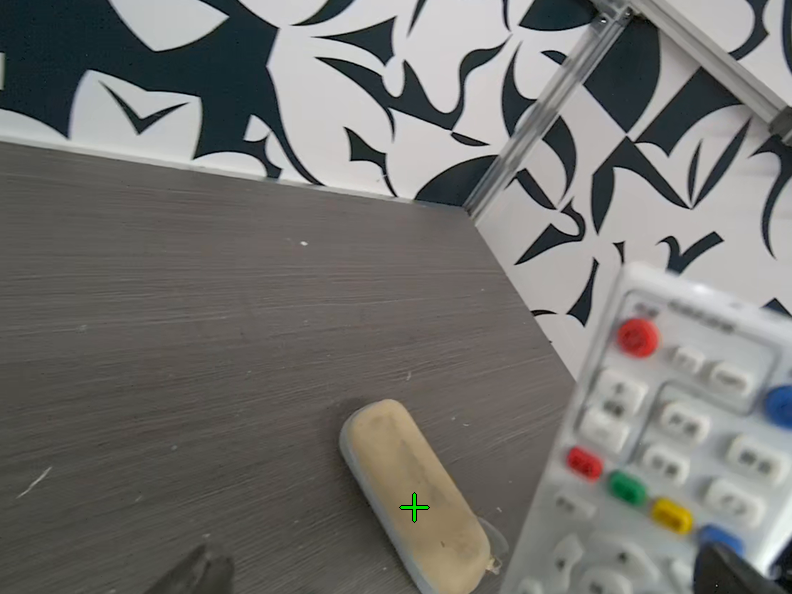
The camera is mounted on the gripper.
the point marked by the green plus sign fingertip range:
35.1 cm
